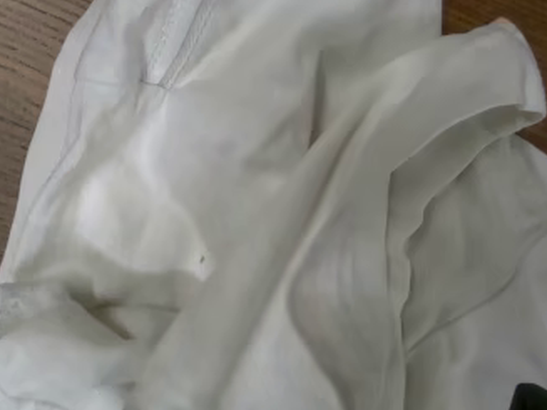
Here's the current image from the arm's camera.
From this vantage point, how far off is the point at 383,310? Reply in plain English.
Answer:
The point at 383,310 sits about 16.8 cm away.
Estimate the camera's range to the point at 462,203. Reply in plain English.
Answer:
It's roughly 17.8 cm from the lens.
How far into the scene is the point at 22,30, counting from the camera? Reply in plain English.
Answer:
Estimated at 16.4 cm.
I'd like the distance from the camera to the point at 335,87. Reply in plain English.
Answer:
16.6 cm from the camera.
In this picture, how far from the camera is the point at 196,183? Reply in plain English.
Answer:
Somewhere near 16.1 cm.
